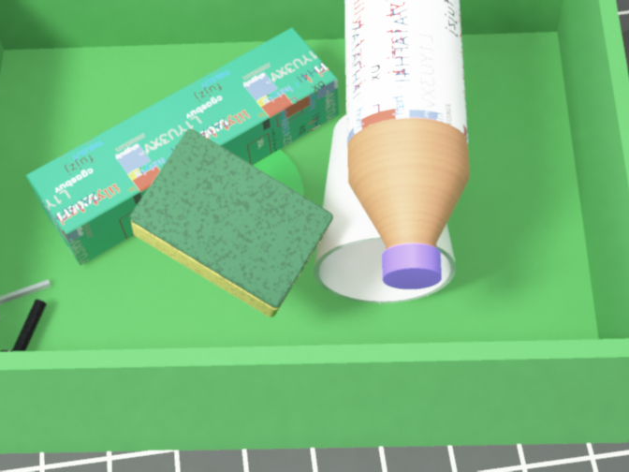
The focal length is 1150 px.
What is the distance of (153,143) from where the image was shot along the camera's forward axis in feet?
2.289

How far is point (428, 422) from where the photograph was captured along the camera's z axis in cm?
61.2

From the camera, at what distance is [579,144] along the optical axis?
709 mm

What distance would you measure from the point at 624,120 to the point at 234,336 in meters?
0.255

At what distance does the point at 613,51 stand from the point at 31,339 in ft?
1.230

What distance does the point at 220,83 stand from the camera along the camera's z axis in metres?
0.718

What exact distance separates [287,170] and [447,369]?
226 millimetres

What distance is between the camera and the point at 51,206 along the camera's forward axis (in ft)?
2.229

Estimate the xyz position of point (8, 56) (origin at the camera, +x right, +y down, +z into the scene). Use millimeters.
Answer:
(-212, -124, 794)

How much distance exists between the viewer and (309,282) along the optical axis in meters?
0.695

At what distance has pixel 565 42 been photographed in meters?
0.749

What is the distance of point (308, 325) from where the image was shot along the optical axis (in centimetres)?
68.1

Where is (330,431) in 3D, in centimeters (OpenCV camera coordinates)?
(0.9, 10.6, 62.3)

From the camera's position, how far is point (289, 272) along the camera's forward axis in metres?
0.598

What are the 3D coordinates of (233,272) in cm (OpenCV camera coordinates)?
(-4.2, 1.9, 59.5)

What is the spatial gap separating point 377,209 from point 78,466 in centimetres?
22.9
